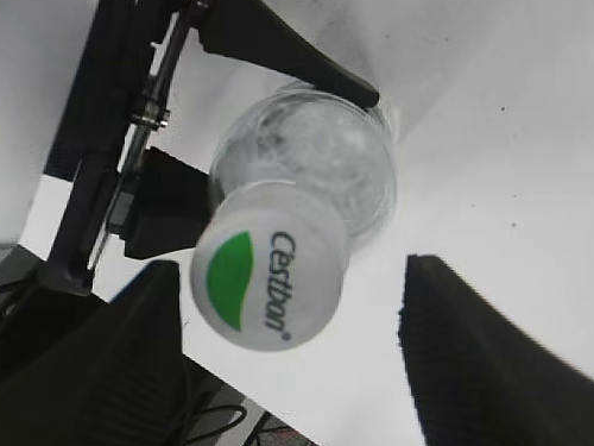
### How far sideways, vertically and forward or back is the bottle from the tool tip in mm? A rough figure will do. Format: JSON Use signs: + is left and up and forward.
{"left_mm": -1, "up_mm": 18, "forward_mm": 13}

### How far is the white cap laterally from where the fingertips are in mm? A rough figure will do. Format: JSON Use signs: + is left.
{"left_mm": 4}

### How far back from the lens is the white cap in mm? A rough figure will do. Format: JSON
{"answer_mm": 113}

